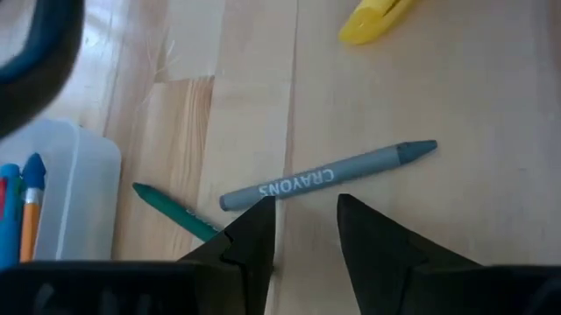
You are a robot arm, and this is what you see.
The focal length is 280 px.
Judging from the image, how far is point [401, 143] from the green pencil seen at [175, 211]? around 10.1 cm
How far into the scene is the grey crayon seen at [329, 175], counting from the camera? around 11.1 cm
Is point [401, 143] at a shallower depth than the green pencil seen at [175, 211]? yep
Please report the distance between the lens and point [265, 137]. around 12.7 cm
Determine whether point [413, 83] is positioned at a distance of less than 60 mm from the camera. nope
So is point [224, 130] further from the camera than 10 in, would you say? nope
